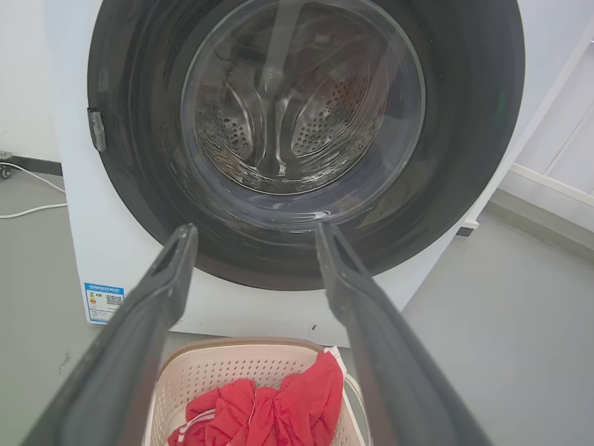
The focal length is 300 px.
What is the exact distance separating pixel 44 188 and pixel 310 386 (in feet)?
3.33

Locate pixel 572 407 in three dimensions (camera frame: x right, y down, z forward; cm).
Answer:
(66.0, 44.4, 76.8)

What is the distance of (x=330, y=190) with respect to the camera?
19.74 inches

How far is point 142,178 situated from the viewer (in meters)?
0.37

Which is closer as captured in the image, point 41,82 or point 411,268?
point 411,268

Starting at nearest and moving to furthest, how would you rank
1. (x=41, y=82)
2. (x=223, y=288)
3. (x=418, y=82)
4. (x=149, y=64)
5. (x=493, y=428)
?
(x=149, y=64)
(x=418, y=82)
(x=223, y=288)
(x=493, y=428)
(x=41, y=82)

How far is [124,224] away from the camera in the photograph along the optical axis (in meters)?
0.44

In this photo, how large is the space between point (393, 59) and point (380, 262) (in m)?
0.27

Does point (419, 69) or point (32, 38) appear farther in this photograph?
point (32, 38)

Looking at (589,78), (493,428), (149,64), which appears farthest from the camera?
(589,78)

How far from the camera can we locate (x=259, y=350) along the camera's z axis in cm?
51.3

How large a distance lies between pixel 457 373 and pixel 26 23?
1445 millimetres

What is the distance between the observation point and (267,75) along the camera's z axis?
0.39 m

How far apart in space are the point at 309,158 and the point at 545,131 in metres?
1.73

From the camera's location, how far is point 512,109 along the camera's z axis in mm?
354

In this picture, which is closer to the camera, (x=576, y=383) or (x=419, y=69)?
(x=419, y=69)

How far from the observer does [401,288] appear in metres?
0.59

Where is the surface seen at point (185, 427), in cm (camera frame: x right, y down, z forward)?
(-17.2, 31.6, 45.6)

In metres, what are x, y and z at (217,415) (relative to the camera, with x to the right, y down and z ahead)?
(-0.126, 0.306, 0.475)

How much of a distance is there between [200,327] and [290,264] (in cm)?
27.1

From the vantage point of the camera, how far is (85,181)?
0.39 meters

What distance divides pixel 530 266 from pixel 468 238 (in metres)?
0.24

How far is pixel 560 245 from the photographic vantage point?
1.52 meters
